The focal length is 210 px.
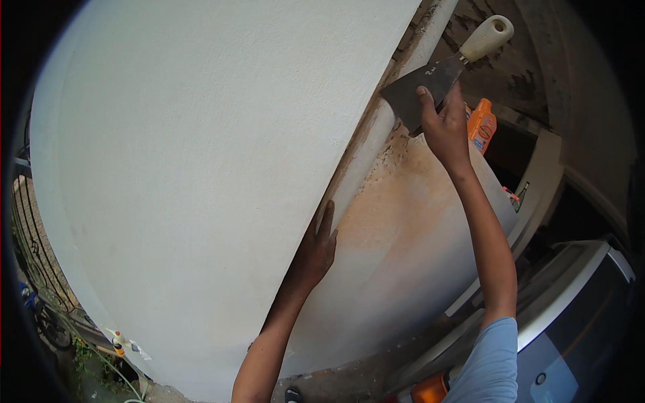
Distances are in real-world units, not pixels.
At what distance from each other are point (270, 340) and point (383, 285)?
1.544ft

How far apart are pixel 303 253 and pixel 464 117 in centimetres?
29.4

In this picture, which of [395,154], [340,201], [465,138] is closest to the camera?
[465,138]

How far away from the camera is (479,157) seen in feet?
1.570

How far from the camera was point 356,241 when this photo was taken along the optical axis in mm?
446

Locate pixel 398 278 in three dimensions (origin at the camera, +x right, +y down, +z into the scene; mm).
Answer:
(244, 236, 662)

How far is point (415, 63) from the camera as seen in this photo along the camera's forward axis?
221 millimetres

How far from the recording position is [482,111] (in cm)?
51.9

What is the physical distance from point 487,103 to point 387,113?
23.79 inches

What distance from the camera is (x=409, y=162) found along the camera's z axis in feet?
1.235

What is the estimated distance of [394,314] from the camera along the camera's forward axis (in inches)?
36.42

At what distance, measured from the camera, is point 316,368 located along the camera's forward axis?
1092 mm

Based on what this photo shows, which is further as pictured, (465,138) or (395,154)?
(395,154)

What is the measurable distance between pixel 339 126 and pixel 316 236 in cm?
19.9

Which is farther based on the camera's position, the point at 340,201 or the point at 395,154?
the point at 395,154

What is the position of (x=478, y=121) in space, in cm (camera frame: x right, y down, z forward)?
(51.3, -30.5, 51.9)

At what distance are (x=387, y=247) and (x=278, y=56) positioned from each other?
0.490 m

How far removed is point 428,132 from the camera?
205 millimetres

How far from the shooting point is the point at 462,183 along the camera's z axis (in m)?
0.213

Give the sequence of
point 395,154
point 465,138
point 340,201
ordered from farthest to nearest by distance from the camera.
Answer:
point 395,154
point 340,201
point 465,138

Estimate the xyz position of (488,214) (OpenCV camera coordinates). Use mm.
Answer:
(210, 6, 212)

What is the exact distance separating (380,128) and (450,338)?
116.5 centimetres
